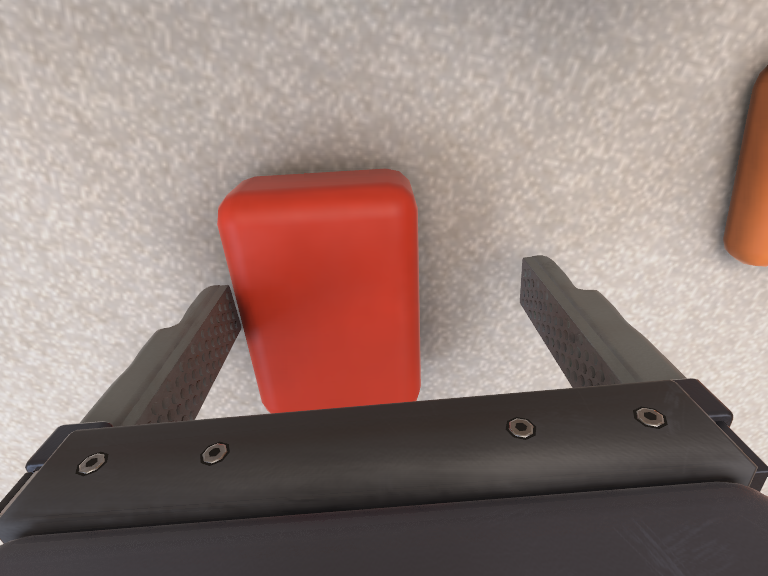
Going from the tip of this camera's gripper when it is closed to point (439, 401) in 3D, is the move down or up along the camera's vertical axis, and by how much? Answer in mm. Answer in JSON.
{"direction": "down", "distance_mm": 18}

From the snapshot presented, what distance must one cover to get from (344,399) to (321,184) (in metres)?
0.09

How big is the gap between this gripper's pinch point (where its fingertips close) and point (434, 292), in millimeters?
39

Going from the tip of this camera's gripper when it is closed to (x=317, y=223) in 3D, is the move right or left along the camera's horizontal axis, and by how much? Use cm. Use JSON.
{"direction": "left", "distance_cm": 1.9}

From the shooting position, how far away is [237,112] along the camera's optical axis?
0.16 m

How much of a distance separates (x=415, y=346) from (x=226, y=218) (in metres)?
0.08

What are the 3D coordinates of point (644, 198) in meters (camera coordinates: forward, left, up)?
(0.175, -0.108, 0.037)

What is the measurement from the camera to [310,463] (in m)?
0.07

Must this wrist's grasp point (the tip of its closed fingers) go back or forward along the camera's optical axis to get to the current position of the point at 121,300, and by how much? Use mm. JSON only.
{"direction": "forward", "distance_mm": 28}

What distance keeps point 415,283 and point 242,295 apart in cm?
6.3

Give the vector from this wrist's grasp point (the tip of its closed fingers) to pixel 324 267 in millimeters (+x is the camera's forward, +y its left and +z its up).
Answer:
(-17, 18, 9)

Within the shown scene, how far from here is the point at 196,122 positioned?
15.7 cm

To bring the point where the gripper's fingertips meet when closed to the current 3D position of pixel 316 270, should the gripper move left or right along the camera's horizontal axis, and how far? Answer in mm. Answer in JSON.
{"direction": "left", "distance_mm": 21}

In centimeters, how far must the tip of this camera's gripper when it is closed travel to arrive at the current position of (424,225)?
3.7

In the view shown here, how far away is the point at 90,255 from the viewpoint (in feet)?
0.59

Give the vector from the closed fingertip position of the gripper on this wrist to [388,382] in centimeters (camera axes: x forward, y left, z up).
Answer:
(0.7, -0.4, -3.6)

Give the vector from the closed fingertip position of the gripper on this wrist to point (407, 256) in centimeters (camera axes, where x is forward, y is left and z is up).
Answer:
(-1.7, -1.1, 1.3)

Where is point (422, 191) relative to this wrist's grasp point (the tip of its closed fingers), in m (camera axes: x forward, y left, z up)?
(0.007, -0.018, 0.041)

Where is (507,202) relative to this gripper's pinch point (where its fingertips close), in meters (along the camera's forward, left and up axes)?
(0.010, -0.054, 0.037)

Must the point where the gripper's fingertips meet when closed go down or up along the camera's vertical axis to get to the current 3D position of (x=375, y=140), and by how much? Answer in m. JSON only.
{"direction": "up", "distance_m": 0.059}
